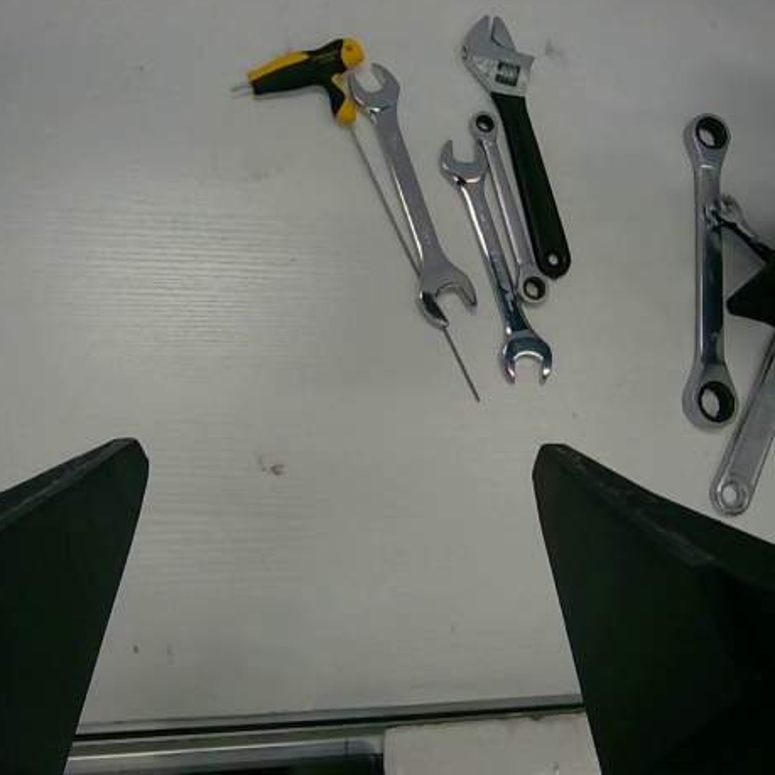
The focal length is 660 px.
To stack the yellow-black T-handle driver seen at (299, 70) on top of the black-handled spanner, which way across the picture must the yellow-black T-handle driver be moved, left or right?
Right
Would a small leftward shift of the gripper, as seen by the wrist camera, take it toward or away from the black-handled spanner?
Away from
